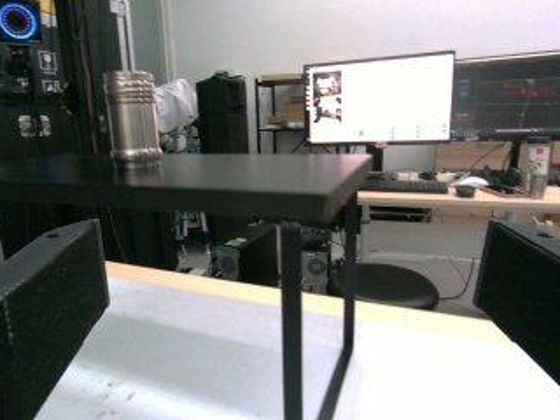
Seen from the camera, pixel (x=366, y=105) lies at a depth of 164.6 cm.
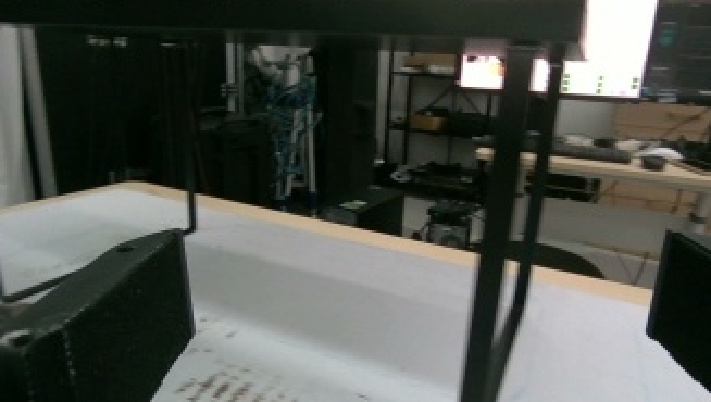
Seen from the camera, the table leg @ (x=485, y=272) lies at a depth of 18.8 cm.
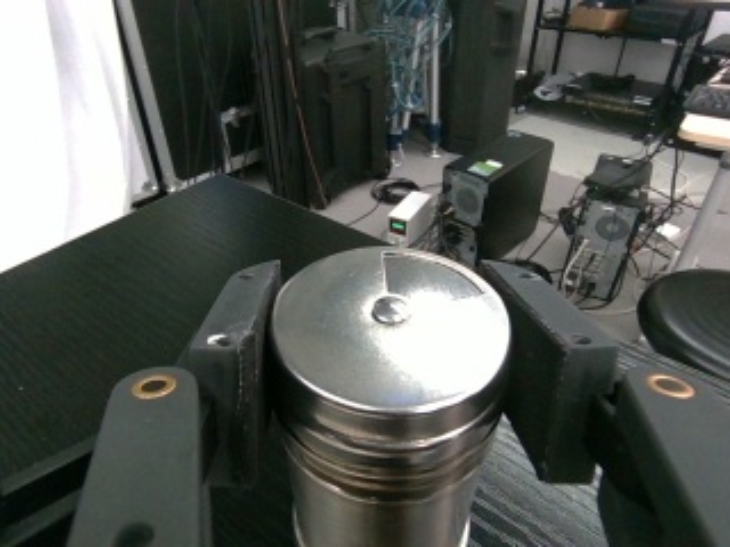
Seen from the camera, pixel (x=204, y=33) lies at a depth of 173.7 cm.
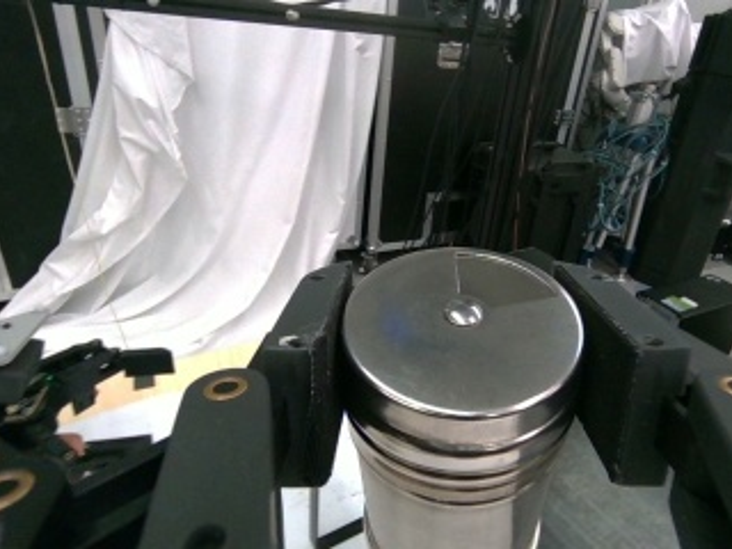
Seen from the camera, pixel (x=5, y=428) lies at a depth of 35.2 cm.
